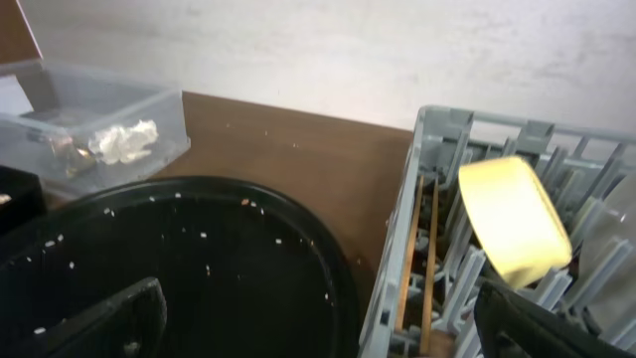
Looking at this photo, what's the depth of the spot at pixel 476,225? In cm, please.
24.9
Verify: the spot at pixel 445,311 has smaller depth from the camera than the spot at pixel 75,34.
Yes.
Is the spot at pixel 75,124 farther from the camera than the spot at pixel 105,290?
Yes.
Estimate the distance that separates the spot at pixel 75,34 and the spot at pixel 105,290. In cm, please.
78.6
Could you estimate how far the spot at pixel 292,174 is from the camera? In cm, please.
47.9
Distance of the spot at pixel 445,311 relative to the spot at pixel 635,225? In cm, please.
16.8
From where this photo was taken, how far away is the spot at pixel 635,225? In cm, please.
25.8
